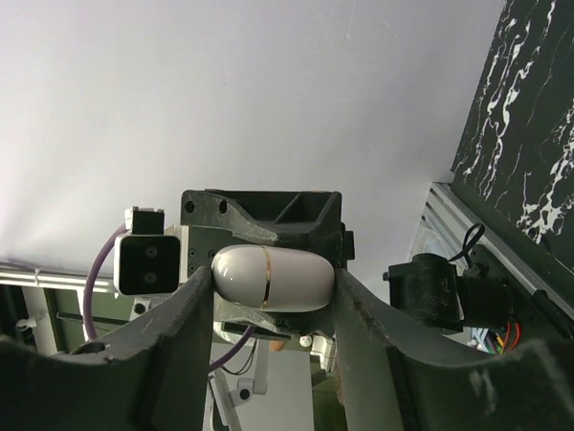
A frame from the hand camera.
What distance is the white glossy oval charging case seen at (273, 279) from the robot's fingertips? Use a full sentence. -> The gap from the gripper tips to the white glossy oval charging case seen at (273, 279) is around 0.8 in.
